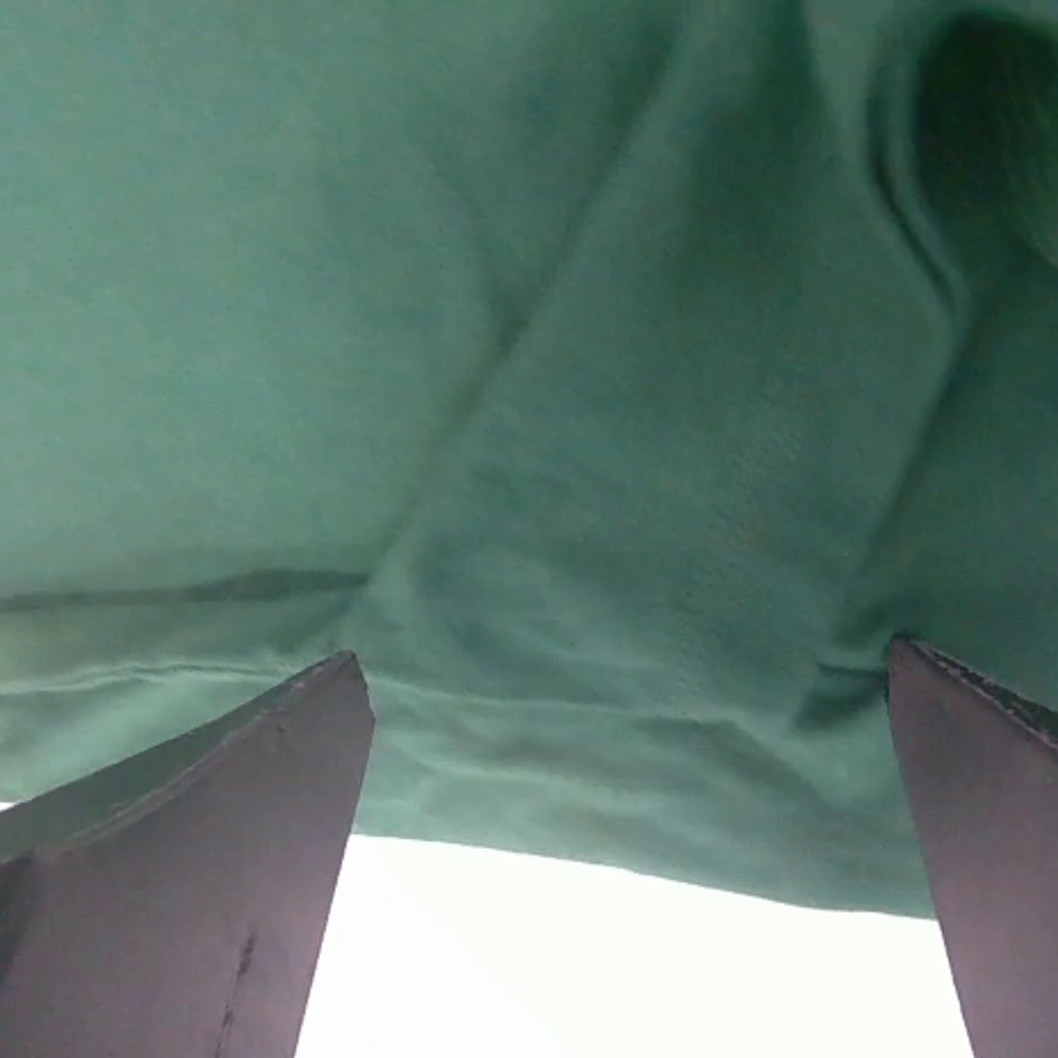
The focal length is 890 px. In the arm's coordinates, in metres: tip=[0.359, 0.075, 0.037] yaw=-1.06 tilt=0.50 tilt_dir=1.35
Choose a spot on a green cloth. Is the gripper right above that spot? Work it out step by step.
Green cloth: pixel (600, 365)
Going straight down, the gripper lands at: (653, 611)
Offset right in the picture ≈ -0.010 m
Offset up in the picture ≈ 0.044 m
Picture right, in the arm's axes = (cos(yaw), sin(yaw)) = (cos(-1.06), sin(-1.06)) = (0.489, -0.872)
Picture up, in the arm's axes = (-sin(yaw), cos(yaw)) = (0.872, 0.489)
Move = offset right × picture right + offset up × picture up = -0.010 × (0.489, -0.872) + 0.044 × (0.872, 0.489) = (0.033, 0.030) m
Target = tip + move = (0.359, 0.075) + (0.033, 0.030) = (0.392, 0.105) m
Distance to move = √(0.033² + 0.030²) = 0.045 m
Lined up (within 0.02 m)? 0.045 ≥ 0.02, so no
